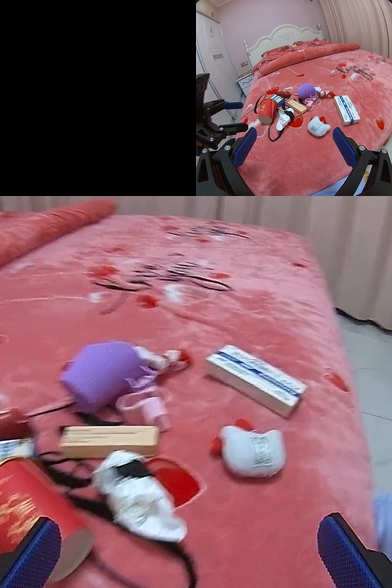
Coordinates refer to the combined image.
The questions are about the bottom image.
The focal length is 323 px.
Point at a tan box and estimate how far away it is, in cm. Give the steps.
Location: (109, 440)
Endpoints: (59, 442), (158, 442)
Size in pixels = 158 − 59 = 99 px
Real size ≈ 9.3 cm
Depth = focal length × real size ÷ size in pixels = 323 × 9.3 ÷ 99 = 30.3 cm
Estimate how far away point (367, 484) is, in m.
0.313
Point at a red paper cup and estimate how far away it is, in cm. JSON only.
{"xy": [17, 504], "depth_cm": 19.0}
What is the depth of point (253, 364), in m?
0.369
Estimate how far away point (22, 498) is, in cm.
19.4
